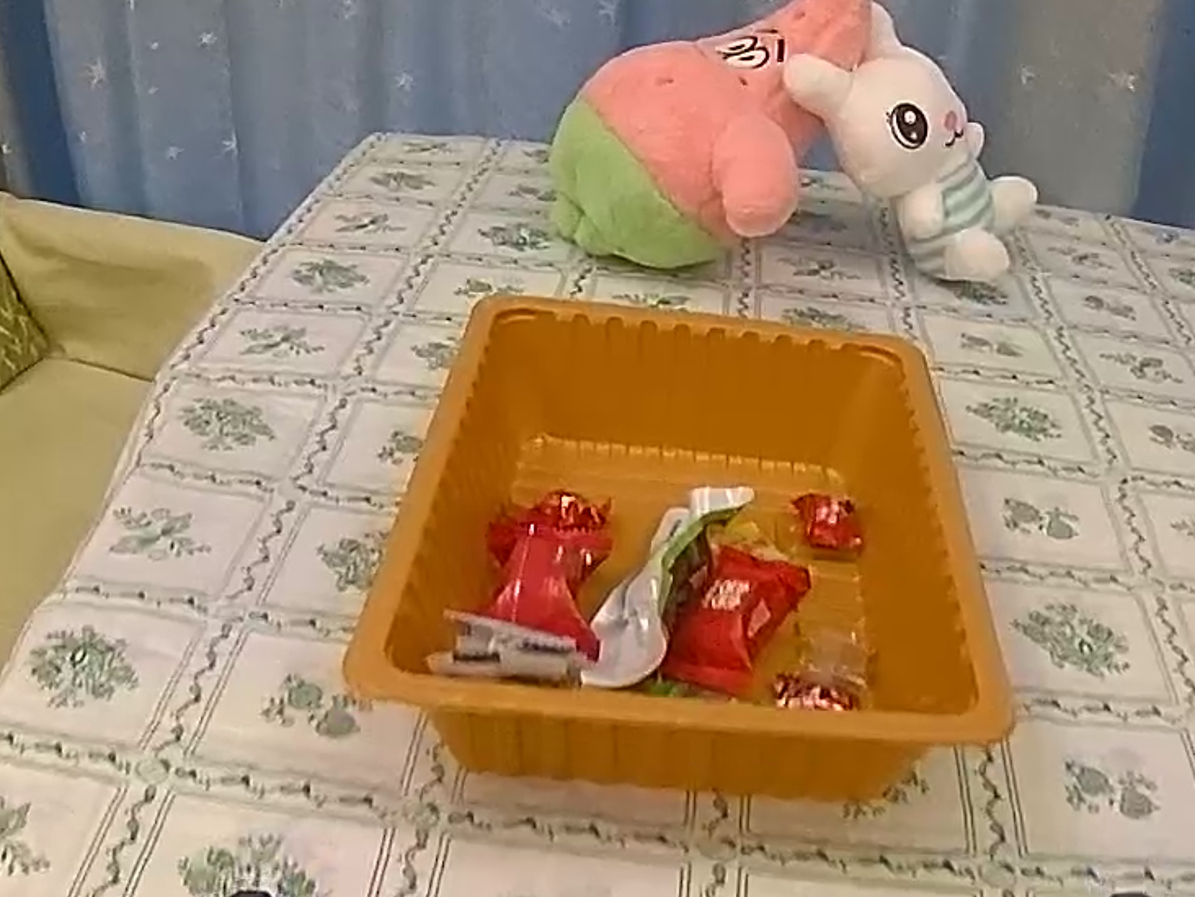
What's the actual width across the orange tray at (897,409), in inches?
Maybe 8.5 inches.
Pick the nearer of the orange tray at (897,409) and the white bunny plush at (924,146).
The orange tray is closer.
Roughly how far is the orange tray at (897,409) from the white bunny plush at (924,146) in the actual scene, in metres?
Close to 0.263 metres.
